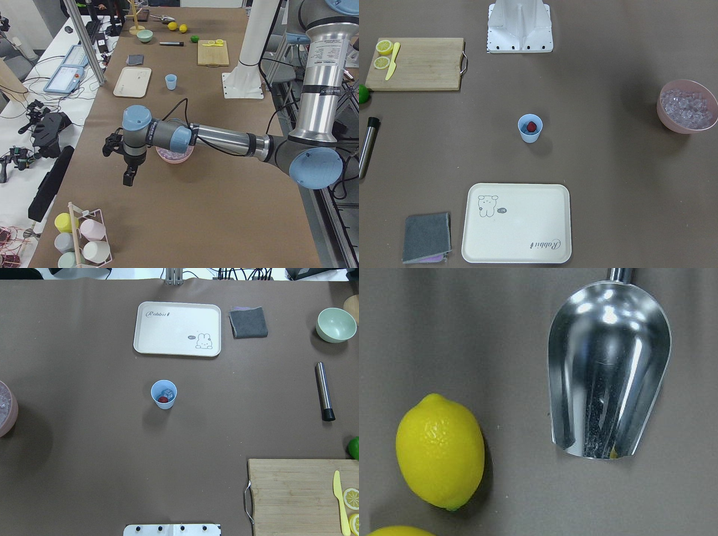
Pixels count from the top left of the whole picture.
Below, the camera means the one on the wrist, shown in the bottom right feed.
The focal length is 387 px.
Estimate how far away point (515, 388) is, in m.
0.34
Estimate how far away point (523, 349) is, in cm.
34.0
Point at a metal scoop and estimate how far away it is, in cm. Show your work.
Location: (608, 375)
Edge pixels: (548, 341), (670, 341)
Size in pixels = 670 - 548 = 122 px
True size ~ 9.7 cm
Depth = focal length * true size / size in pixels = 387 * 9.7 / 122 = 30.8 cm
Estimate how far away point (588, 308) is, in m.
0.30
